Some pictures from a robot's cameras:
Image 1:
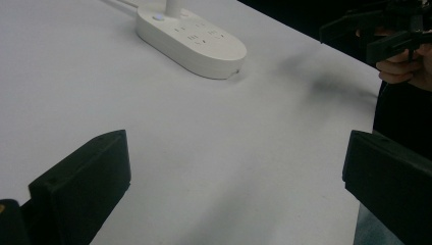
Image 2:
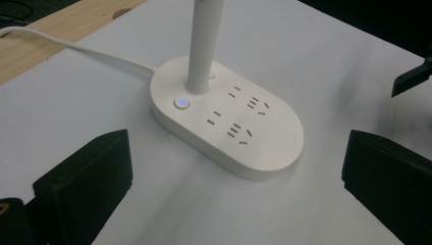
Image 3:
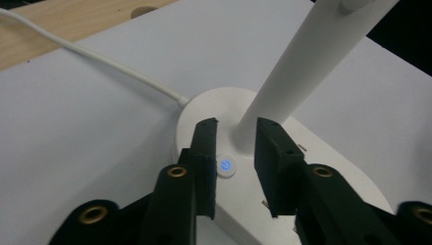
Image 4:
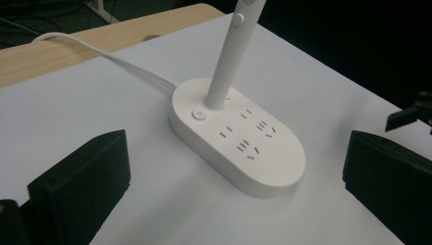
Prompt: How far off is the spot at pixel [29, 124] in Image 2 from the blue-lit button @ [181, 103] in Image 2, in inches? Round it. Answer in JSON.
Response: {"estimate_in": 6}

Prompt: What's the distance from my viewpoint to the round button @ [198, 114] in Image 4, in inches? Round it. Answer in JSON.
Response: {"estimate_in": 10}

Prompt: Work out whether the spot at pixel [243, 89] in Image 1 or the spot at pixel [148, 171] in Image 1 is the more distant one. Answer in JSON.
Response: {"estimate": "spot at pixel [243, 89] in Image 1"}

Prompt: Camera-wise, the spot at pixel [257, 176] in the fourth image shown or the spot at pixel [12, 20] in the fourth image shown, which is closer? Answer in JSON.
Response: {"estimate": "spot at pixel [257, 176] in the fourth image shown"}

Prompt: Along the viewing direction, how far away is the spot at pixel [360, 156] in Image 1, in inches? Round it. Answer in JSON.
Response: {"estimate_in": 3}

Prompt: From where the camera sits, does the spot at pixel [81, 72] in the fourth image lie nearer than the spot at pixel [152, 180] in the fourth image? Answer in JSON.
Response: {"estimate": false}

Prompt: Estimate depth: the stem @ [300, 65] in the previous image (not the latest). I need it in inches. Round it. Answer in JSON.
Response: {"estimate_in": 4}

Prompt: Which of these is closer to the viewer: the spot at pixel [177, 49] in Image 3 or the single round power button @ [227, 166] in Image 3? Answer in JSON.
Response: {"estimate": "single round power button @ [227, 166] in Image 3"}

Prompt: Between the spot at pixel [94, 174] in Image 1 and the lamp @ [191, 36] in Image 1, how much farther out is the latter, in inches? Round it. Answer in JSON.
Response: {"estimate_in": 9}

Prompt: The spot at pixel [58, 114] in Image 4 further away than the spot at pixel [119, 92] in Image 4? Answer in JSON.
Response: {"estimate": false}

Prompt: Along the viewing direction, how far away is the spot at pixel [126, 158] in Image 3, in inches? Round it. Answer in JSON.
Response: {"estimate_in": 6}

